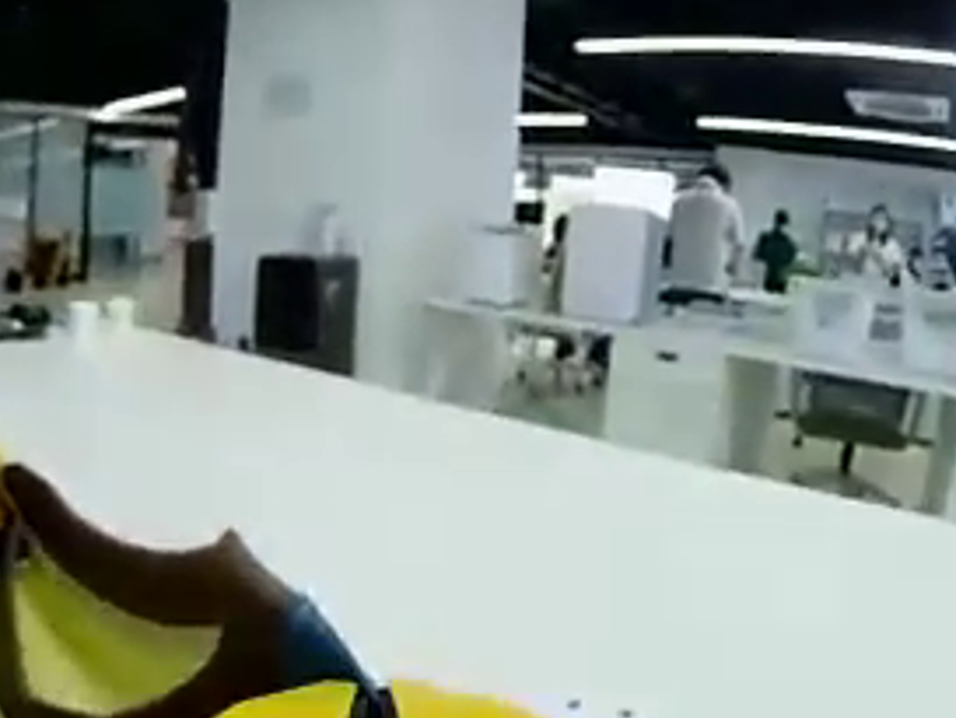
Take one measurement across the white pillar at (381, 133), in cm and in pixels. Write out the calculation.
Physical span ≈ 142.1 cm
Opposite edges: (220, 120), (517, 145)
Apparent span = √((517 − 220)² + (145 − 120)²) = 298 px
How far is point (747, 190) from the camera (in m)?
5.409
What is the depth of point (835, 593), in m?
0.550
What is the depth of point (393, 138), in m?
2.883
